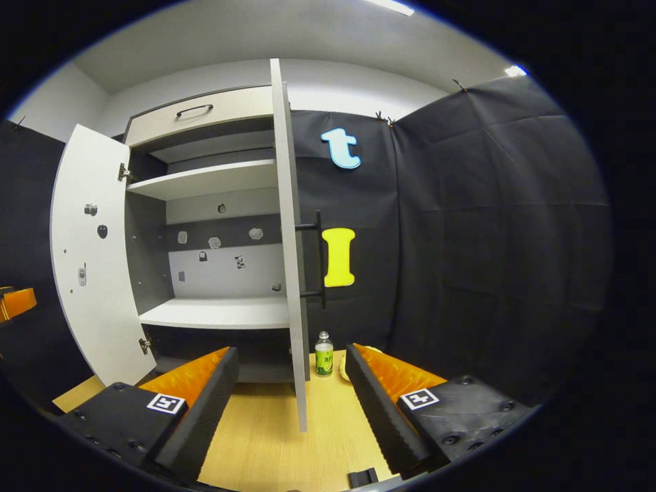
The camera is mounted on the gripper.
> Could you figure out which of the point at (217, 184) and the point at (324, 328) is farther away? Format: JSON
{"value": "point at (324, 328)"}
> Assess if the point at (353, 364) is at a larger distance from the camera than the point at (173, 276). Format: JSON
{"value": false}
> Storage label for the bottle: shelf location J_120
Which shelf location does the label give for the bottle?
Shelf location J_120
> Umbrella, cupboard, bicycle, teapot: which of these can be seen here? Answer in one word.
Cupboard
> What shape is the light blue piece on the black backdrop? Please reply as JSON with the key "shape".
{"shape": "lowercase letter t"}
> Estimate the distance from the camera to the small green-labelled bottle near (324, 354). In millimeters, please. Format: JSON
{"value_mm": 669}
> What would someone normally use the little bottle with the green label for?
It is normally used to hold a liquid, such as a drink.
